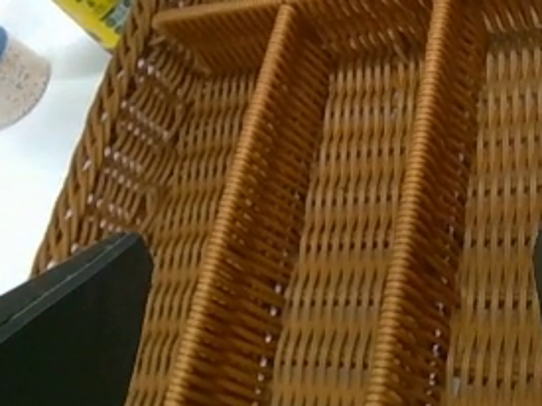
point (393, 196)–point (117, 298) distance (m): 0.236
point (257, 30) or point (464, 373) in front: point (464, 373)
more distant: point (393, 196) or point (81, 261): point (393, 196)
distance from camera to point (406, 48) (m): 0.379
